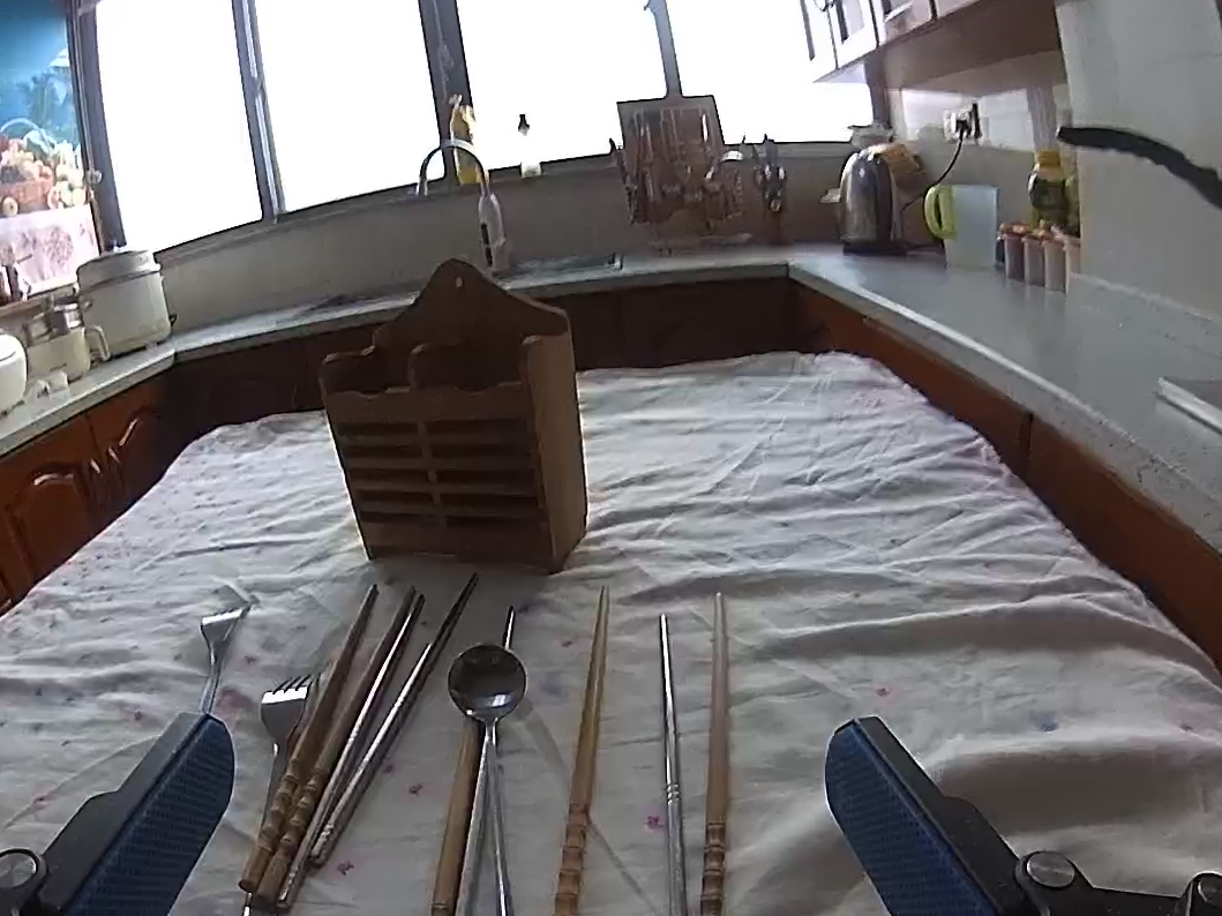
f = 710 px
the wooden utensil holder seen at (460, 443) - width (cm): 15.0
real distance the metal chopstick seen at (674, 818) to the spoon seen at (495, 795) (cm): 6.7
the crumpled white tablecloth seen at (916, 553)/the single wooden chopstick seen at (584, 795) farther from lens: crumpled white tablecloth
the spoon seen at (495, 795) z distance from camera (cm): 25.1
